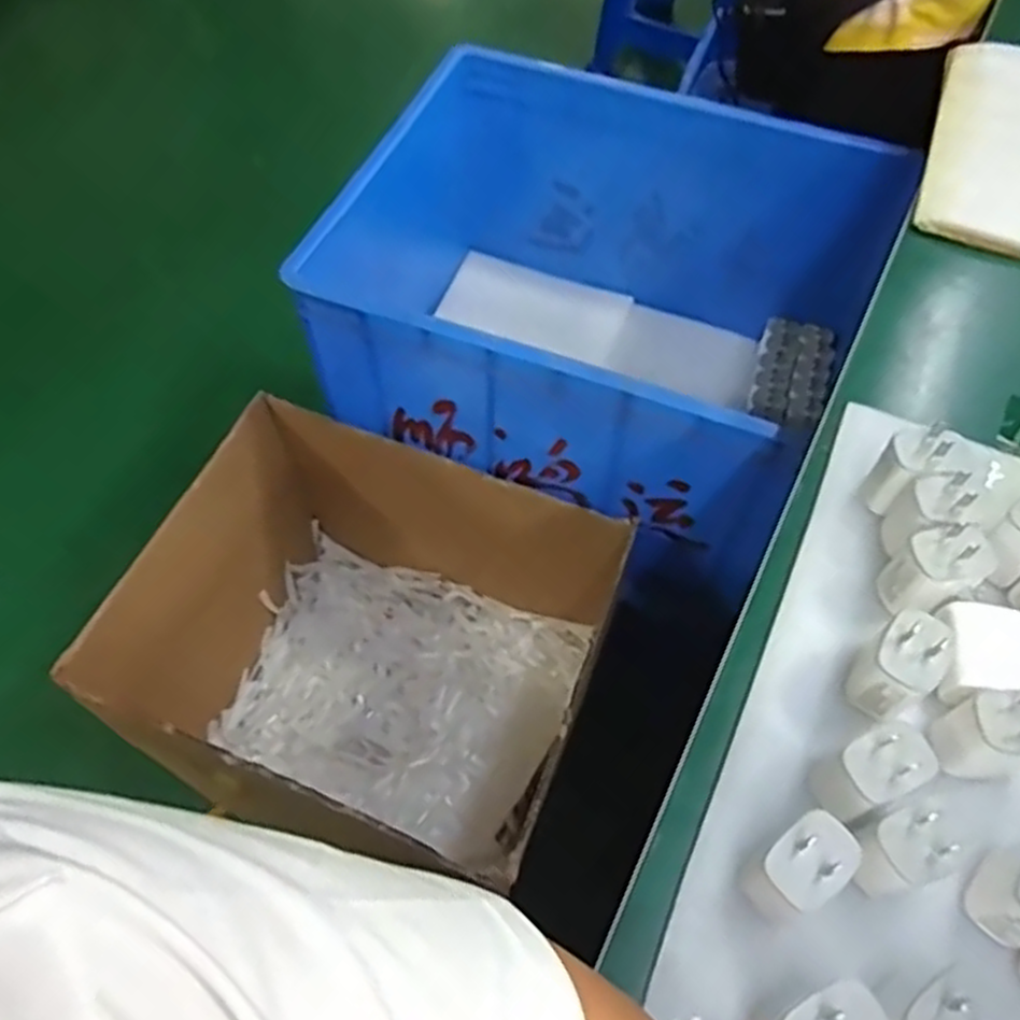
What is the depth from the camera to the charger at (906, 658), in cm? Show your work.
Edge pixels: (856, 708), (943, 623)
Actual span across the line of sight ≈ 6.0 cm
Span in the image = √((943 - 856)² + (708 - 623)²) = 122 px
Focal length ≈ 820 px
Depth = focal length · actual span / span in the image = 820 · 6.0 / 122 = 40.3 cm
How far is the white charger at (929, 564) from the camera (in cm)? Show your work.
Edge pixels: (878, 596), (987, 538)
Actual span across the line of sight ≈ 6.5 cm
Span in the image = √((987 - 878)² + (596 - 538)²) = 123 px
Depth = focal length · actual span / span in the image = 820 · 6.5 / 123 = 43.3 cm
